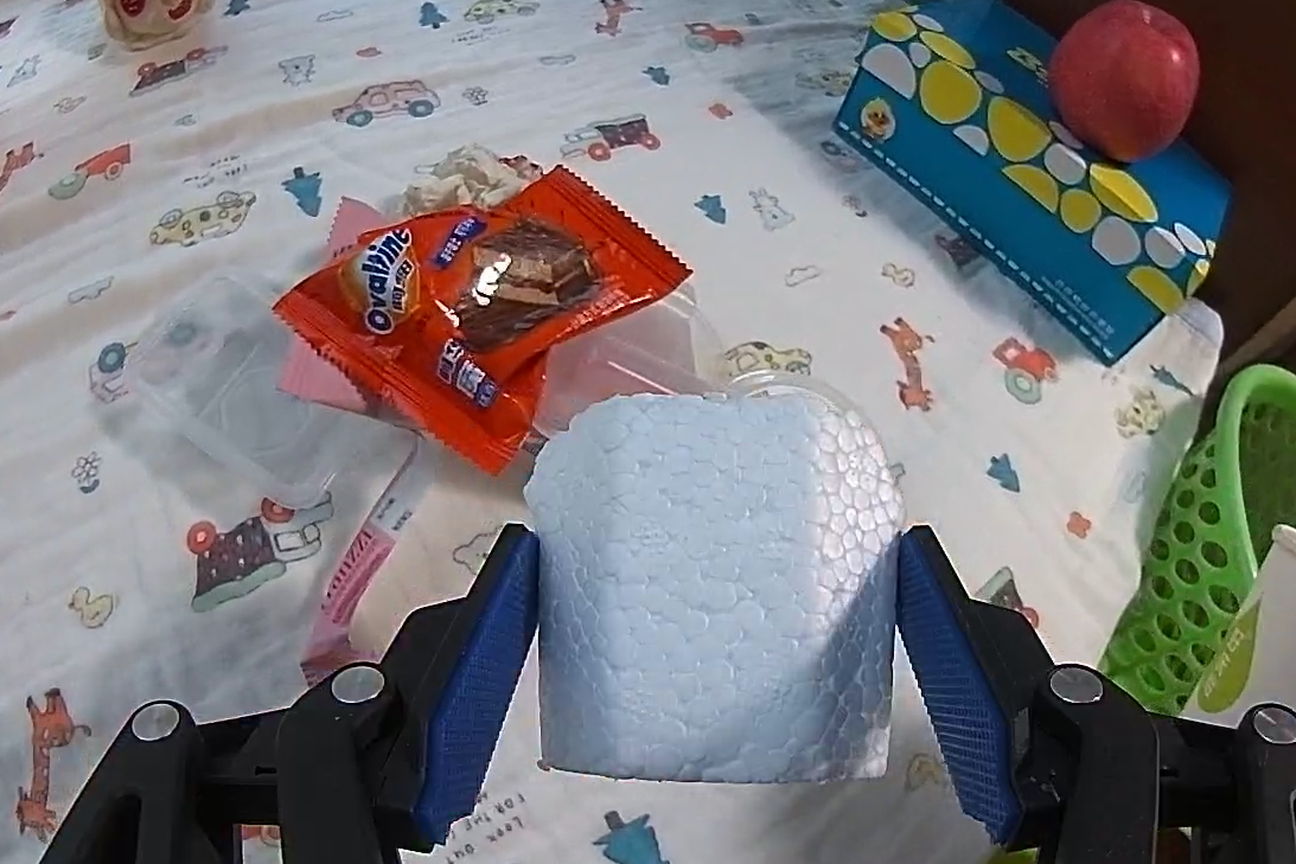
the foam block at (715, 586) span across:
57 mm
